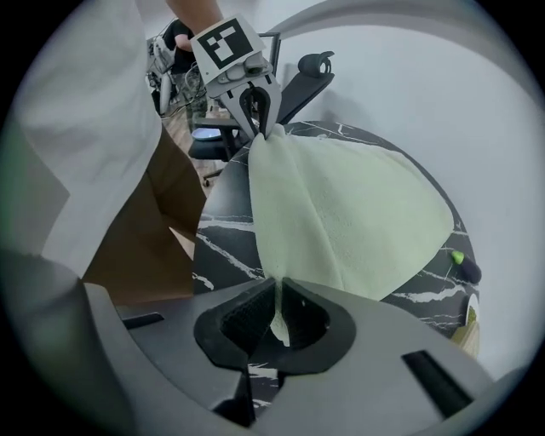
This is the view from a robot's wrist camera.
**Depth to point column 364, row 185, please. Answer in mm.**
about 190 millimetres

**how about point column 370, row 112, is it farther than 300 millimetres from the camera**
yep

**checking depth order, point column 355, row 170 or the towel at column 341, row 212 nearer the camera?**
the towel at column 341, row 212

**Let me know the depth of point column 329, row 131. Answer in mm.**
about 312 millimetres

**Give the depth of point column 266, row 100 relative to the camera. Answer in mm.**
about 171 millimetres

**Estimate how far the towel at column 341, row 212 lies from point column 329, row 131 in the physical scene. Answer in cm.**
about 29.4 centimetres

